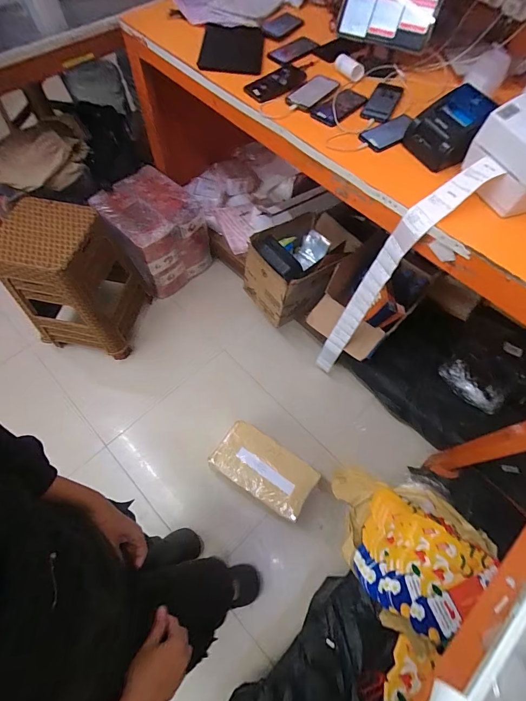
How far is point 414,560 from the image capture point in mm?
952

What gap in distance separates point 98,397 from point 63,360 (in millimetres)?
224

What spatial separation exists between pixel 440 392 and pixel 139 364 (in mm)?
1227

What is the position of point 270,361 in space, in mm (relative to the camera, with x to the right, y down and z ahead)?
(33, 50, 1573)

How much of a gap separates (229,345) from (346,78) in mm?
1040

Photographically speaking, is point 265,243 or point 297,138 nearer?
point 297,138

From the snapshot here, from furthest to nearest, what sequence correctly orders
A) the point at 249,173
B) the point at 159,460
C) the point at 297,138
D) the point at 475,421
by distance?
the point at 249,173 > the point at 159,460 > the point at 475,421 > the point at 297,138

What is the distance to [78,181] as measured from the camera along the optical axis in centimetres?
140.0

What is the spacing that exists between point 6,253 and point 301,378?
1146mm

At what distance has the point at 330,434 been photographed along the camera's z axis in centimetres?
145.2

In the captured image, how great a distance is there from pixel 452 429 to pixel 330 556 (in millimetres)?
634

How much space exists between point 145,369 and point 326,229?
97.1 centimetres

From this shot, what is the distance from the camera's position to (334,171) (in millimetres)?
832

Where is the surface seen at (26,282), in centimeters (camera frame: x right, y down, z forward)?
(-75.9, -21.8, 112.3)

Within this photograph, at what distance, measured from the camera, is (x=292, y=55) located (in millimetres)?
1042

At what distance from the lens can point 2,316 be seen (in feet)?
4.690

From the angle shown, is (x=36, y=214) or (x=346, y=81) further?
(x=36, y=214)

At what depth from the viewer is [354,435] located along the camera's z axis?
1415 mm

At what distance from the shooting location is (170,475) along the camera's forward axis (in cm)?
137.5

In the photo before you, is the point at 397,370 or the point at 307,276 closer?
the point at 307,276

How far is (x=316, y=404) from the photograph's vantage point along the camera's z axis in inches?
58.96

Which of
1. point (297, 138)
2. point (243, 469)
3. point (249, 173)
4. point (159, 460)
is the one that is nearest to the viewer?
point (297, 138)

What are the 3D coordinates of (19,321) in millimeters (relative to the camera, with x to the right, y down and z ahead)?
(-1014, -123, 1457)
